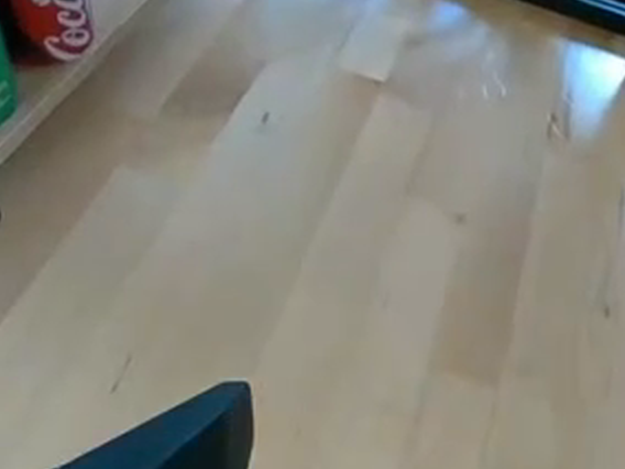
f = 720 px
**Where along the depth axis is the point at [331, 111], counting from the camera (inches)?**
Around 22.1 inches.

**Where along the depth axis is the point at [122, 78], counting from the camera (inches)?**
Around 22.0 inches.

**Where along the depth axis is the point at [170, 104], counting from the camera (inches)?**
Around 21.5 inches.

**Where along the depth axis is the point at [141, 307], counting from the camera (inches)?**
Around 17.1 inches.

